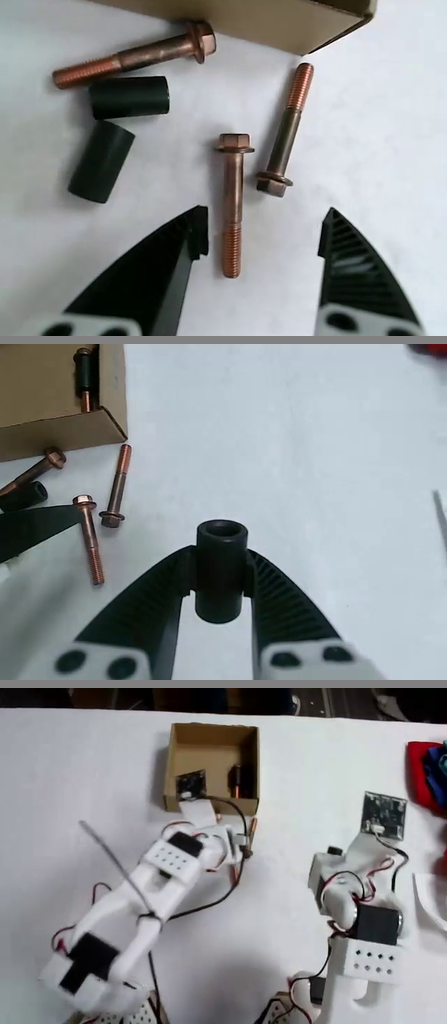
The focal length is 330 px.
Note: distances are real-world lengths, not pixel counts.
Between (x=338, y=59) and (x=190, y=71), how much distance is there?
95mm

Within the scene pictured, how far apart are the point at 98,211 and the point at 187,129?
62mm

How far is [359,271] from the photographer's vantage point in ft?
0.294

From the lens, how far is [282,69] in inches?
7.81

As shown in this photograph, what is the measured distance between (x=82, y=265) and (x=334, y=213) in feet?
0.392

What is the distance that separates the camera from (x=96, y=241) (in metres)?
0.163

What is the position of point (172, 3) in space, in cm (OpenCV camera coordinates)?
(-2.5, -7.9, 16.0)

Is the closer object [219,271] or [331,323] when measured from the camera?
[331,323]

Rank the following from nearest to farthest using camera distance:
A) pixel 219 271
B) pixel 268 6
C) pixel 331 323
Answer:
1. pixel 331 323
2. pixel 268 6
3. pixel 219 271

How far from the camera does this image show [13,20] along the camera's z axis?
0.517 feet

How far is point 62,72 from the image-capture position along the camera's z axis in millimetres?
157

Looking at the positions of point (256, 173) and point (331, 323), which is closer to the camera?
point (331, 323)

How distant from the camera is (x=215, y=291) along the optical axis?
0.590 ft

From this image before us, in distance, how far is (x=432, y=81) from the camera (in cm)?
23.1

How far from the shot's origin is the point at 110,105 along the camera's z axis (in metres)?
0.154

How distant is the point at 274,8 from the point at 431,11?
0.511 feet

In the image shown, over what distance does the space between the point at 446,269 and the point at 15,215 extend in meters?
0.265

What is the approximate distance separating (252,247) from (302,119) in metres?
0.081

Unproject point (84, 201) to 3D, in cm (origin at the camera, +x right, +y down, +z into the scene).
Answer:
(-6.8, 1.6, 16.2)

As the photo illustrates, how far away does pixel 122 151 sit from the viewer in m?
0.160

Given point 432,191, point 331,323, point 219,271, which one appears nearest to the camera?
point 331,323

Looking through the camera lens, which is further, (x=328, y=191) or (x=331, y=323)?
(x=328, y=191)

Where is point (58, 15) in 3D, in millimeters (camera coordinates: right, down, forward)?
(-82, -76, 165)
